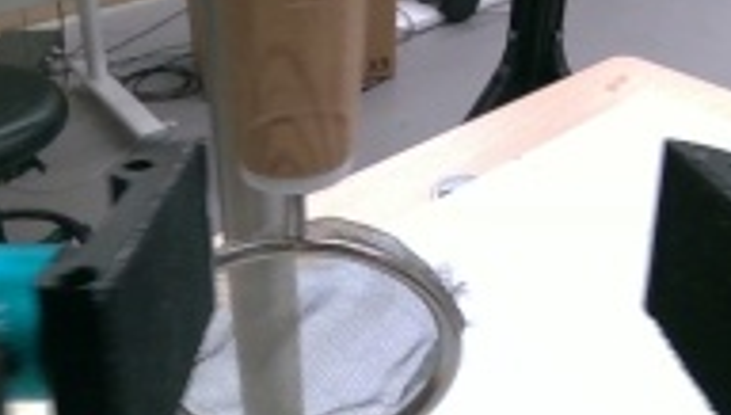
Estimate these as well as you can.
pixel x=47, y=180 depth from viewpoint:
1.80 m.
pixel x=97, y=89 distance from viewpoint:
2.00 m.
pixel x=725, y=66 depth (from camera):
2.42 m.
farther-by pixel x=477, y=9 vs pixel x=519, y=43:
1.12 m.
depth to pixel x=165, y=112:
2.09 m.
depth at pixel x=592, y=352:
0.50 m.
